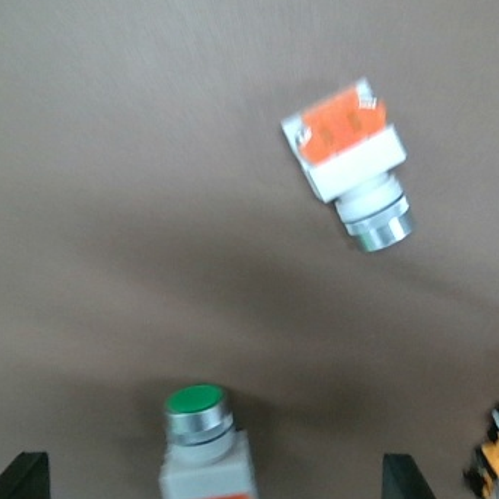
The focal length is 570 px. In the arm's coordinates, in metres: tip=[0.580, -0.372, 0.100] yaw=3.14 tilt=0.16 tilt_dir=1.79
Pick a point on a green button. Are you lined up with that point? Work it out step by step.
Green button: at (198, 397)
Spot straight below the gripper: (222, 337)
Gap right in the image ≈ -0.012 m
Gap up in the image ≈ -0.023 m
Image right, in the arm's axes = (cos(yaw), sin(yaw)) = (cos(3.14), sin(3.14)) = (-1.000, 0.002)
Image up, in the arm's axes = (-sin(yaw), cos(yaw)) = (-0.002, -1.000)
Move = gap right × image right + gap up × image up = -0.012 × (-1.000, 0.002) + (-0.023) × (-0.002, -1.000) = (0.012, 0.023) m
New position = tip + move = (0.580, -0.372) + (0.012, 0.023) = (0.592, -0.349) m
Length of the move = √(0.012² + 0.023²) = 0.026 m
Lined up (within 0.02 m)? 0.026 ≥ 0.02, so no
